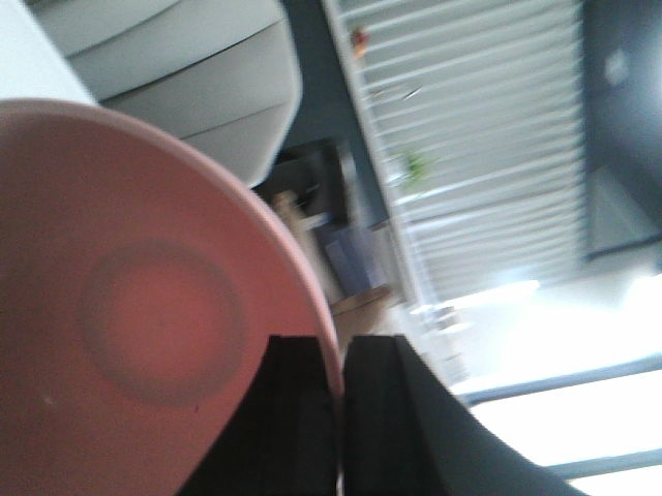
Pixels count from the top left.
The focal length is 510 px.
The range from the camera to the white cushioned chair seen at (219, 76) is 104.8 centimeters.
